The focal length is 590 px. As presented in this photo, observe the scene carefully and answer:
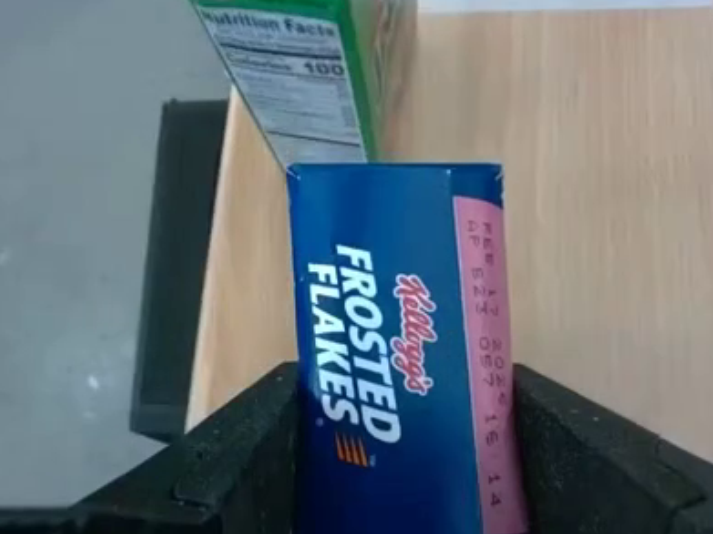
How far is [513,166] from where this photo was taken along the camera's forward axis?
9.28 inches

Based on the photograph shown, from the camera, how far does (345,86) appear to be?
169 mm

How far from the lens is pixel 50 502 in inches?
47.15

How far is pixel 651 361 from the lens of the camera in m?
0.212

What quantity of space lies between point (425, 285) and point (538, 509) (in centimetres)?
3.8

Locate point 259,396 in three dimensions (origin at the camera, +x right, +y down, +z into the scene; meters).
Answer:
(-0.015, 0.020, 0.089)

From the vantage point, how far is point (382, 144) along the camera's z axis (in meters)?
0.216

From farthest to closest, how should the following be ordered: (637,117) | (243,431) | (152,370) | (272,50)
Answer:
(152,370) > (637,117) > (272,50) > (243,431)

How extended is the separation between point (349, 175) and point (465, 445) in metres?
0.046

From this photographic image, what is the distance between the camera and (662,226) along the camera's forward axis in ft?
0.736

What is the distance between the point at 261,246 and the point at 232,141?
48 millimetres

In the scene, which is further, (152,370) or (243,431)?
(152,370)

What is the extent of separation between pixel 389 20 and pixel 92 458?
4.138 ft

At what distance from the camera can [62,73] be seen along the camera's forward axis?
1441 millimetres

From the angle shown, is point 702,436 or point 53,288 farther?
point 53,288

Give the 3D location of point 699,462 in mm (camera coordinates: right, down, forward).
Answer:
(40, 23, 68)

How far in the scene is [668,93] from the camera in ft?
0.777
